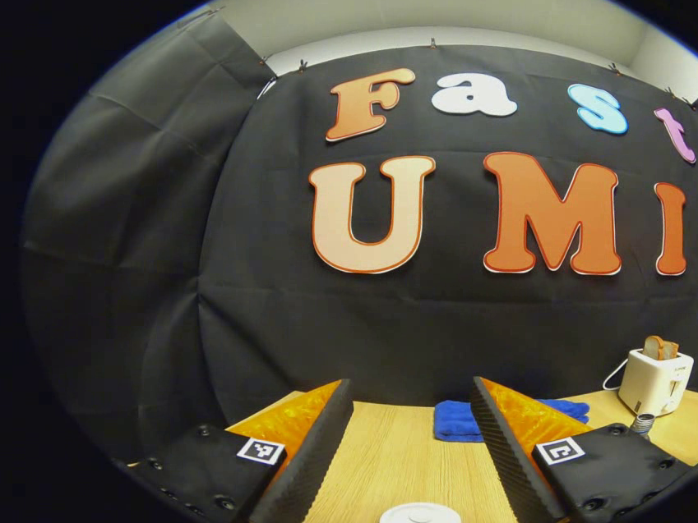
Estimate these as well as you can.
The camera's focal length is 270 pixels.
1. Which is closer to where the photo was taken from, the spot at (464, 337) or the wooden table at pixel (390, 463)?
wooden table at pixel (390, 463)
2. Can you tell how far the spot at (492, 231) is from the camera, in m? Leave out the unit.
0.519
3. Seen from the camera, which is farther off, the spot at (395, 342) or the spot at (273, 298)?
spot at (273, 298)
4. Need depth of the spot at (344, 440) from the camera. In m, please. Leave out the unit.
0.435
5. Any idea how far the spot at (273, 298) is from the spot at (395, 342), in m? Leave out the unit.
0.352
